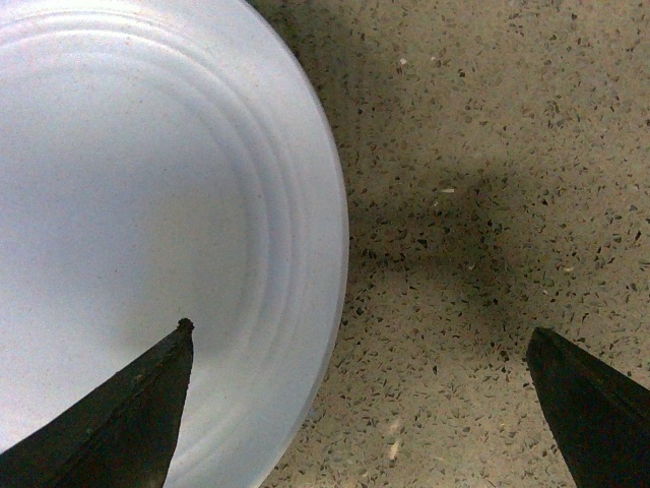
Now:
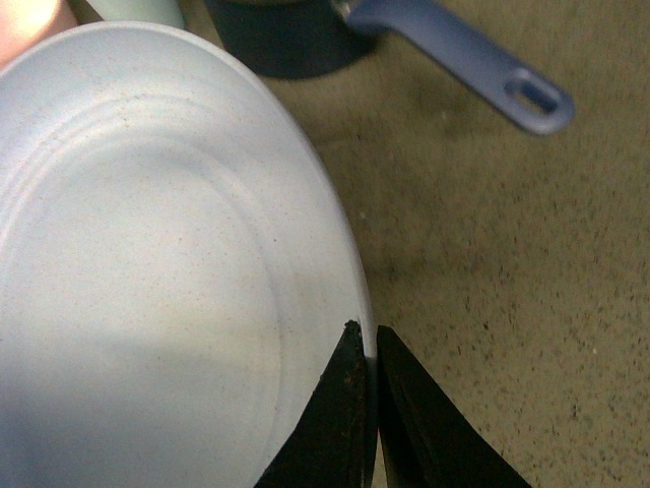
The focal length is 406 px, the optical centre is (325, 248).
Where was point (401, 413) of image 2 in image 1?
on the gripper
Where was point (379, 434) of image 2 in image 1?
on the gripper
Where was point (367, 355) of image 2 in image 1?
on the gripper
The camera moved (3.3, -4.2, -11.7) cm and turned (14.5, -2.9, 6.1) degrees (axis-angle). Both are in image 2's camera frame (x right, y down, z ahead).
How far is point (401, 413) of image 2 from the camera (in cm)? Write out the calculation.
In image 1: it moves with the camera, so can't triangulate
Depth: about 7.1 cm
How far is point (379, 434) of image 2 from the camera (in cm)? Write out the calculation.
In image 1: it moves with the camera, so can't triangulate
Depth: about 8.3 cm
